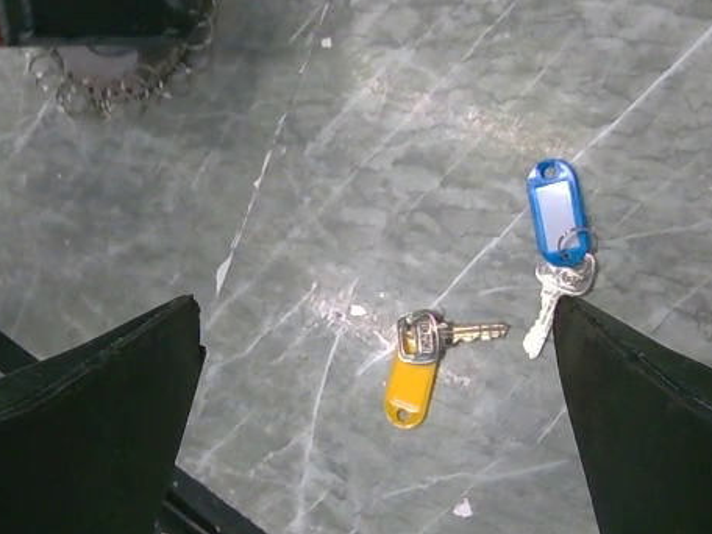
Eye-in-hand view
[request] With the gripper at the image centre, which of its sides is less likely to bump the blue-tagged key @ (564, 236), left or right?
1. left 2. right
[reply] 1
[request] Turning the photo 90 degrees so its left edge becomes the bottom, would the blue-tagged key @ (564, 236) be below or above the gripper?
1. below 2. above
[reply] 2
